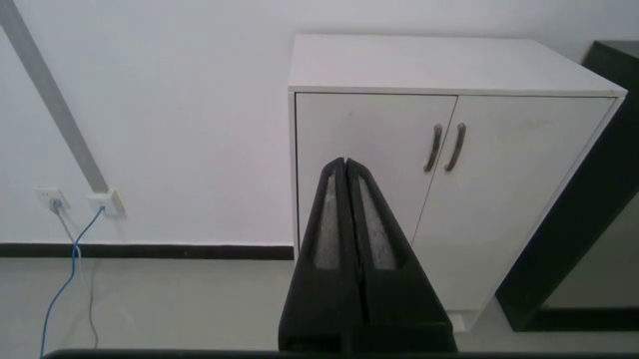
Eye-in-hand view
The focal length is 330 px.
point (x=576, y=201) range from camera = 69.4 cm
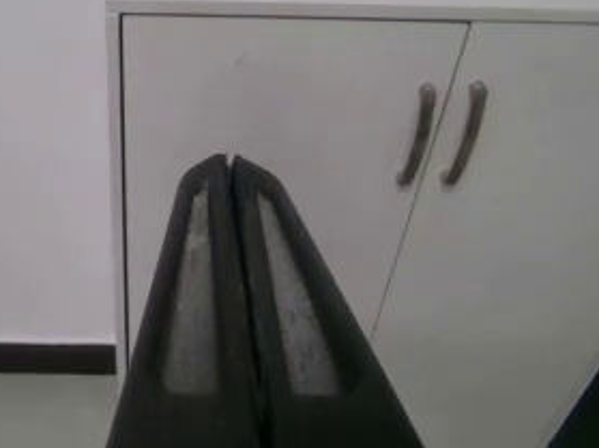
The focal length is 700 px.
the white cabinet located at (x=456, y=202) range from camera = 58.7 cm
